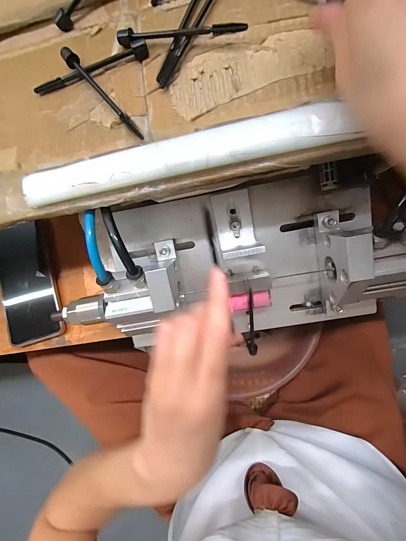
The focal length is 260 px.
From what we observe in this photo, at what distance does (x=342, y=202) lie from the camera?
0.860 ft

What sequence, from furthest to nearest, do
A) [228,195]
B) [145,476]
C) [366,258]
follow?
[228,195], [366,258], [145,476]

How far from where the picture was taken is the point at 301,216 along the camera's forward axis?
0.268 metres

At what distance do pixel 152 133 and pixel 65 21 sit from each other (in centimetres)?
12.6

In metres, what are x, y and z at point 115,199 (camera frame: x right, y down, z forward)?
(-0.068, -0.055, 0.200)

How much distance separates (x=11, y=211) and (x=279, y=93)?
22.8 centimetres

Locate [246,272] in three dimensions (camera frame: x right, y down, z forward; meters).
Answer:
(0.048, 0.002, 0.283)

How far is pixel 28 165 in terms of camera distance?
8.48 inches

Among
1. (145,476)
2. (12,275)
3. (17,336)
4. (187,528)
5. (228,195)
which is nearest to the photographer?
(145,476)

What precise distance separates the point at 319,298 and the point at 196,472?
0.202 m

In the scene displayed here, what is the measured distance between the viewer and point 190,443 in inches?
6.35

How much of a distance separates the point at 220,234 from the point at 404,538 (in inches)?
15.21

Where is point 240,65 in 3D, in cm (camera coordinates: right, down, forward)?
(2.8, -15.4, 19.4)

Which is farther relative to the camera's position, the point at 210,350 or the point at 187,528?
the point at 187,528

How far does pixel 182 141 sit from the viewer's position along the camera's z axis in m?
0.180

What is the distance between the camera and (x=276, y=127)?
0.171 m

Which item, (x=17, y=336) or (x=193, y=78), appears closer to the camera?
(x=193, y=78)

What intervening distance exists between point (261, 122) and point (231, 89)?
4.6 centimetres

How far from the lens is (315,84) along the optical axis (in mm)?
183

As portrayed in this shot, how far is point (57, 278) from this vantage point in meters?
0.351

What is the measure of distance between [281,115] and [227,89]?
0.173 ft

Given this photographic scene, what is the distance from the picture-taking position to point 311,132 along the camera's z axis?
0.168 meters

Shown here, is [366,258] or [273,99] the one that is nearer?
[273,99]
